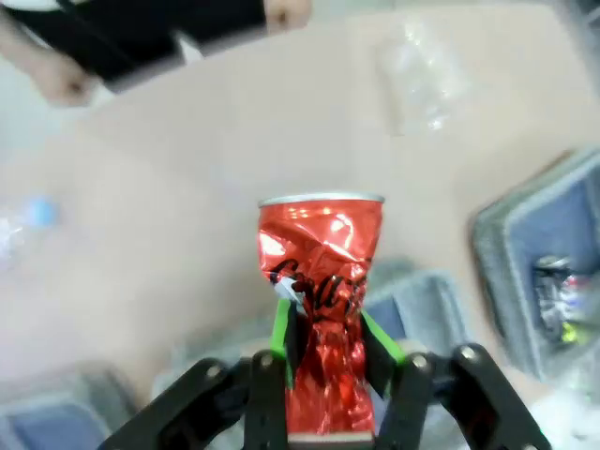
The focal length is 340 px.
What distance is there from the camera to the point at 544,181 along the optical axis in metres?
0.335

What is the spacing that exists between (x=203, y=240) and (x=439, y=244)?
0.256 meters

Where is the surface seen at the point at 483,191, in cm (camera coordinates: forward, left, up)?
(37.1, -21.9, 4.8)

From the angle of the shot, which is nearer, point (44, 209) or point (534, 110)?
point (44, 209)

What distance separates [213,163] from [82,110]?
0.584ft

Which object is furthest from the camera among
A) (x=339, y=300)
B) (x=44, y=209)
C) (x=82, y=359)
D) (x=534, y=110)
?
(x=534, y=110)

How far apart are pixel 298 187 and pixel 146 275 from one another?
18.3cm

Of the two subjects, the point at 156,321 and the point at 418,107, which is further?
the point at 418,107

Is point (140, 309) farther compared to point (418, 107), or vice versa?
point (418, 107)

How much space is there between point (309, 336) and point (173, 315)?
0.820 ft

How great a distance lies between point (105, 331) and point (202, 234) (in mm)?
159

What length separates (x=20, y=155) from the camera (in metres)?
0.305

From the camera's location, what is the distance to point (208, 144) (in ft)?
1.099

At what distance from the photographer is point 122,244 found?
0.324m

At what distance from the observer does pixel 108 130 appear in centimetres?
32.1

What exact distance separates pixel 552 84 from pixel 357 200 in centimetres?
51.0

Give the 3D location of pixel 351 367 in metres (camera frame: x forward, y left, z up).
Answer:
(0.126, -0.019, -0.054)

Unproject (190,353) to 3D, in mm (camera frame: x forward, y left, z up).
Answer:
(314, 112, -124)

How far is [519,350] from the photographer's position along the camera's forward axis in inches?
12.74

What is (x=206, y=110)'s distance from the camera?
0.335 meters

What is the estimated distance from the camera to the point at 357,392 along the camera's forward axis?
129mm

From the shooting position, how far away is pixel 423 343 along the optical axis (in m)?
0.348

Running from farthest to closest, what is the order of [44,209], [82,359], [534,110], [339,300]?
[534,110]
[82,359]
[44,209]
[339,300]
